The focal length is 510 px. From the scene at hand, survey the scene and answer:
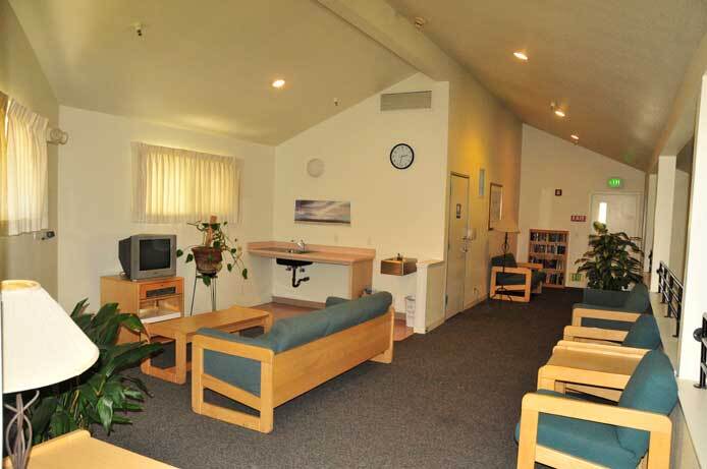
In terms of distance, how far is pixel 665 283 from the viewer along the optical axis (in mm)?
4426

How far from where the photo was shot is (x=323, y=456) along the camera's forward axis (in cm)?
310

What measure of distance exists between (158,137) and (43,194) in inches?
77.0

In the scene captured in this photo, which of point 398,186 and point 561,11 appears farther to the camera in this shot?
point 398,186

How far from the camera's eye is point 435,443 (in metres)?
3.32

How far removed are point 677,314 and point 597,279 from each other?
276 centimetres

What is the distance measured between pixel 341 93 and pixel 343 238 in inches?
79.6

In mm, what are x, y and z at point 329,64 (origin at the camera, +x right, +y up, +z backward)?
(-277, 1971, -5898)

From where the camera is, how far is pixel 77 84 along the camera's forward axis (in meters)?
4.68

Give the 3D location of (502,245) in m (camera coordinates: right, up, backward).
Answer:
(2.82, -0.21, -9.62)

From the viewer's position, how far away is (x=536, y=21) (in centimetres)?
395

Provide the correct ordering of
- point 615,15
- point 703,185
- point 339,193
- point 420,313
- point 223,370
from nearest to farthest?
point 703,185 → point 615,15 → point 223,370 → point 420,313 → point 339,193

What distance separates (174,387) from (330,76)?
395 cm

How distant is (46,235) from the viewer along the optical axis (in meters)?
4.46

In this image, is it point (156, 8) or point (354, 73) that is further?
point (354, 73)

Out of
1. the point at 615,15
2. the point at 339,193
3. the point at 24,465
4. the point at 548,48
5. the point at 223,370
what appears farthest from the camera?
the point at 339,193

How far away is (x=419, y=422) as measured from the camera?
3623 millimetres

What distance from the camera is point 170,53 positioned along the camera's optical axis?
4.62m

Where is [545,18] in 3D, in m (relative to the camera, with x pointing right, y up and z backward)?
(1.43, 1.60, -3.78)

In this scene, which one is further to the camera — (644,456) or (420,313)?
(420,313)

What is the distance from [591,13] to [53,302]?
338 centimetres

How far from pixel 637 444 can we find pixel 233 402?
2.72 m

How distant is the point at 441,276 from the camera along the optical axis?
262 inches
